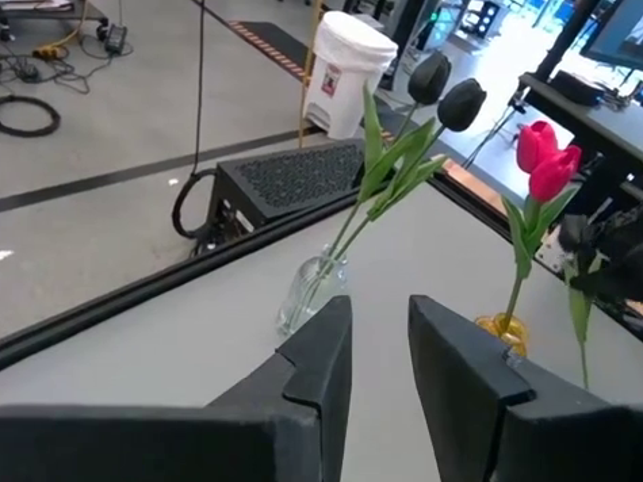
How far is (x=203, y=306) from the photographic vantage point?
19.78 inches

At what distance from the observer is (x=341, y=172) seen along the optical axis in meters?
1.36

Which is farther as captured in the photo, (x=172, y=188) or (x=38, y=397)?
(x=172, y=188)

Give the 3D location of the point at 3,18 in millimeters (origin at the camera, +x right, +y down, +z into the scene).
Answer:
(-1669, -1170, 2374)

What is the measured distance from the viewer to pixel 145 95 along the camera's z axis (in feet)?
7.98

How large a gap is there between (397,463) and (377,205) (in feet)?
0.86

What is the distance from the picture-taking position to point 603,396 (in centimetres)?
59.5

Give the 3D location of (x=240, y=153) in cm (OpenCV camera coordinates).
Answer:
(-42.0, -45.4, 231.0)

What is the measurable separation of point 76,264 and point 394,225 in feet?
4.09

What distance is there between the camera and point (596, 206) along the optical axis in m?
1.19

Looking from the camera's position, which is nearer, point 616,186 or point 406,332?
point 406,332

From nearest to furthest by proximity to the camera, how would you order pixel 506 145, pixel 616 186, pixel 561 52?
pixel 616 186
pixel 561 52
pixel 506 145

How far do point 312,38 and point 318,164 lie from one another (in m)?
2.94

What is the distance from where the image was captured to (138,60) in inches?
106.02

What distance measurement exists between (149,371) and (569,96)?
4.354 feet

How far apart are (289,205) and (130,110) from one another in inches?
61.20

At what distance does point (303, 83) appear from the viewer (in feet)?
10.20

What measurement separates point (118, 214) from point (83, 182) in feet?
0.77

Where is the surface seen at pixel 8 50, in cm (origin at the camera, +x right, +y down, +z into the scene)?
(-160.8, -97.9, 232.1)

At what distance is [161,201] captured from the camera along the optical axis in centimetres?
187.3

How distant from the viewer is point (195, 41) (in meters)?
3.13

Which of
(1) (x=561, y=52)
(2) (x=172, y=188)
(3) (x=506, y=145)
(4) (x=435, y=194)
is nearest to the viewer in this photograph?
(4) (x=435, y=194)

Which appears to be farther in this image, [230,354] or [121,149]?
[121,149]
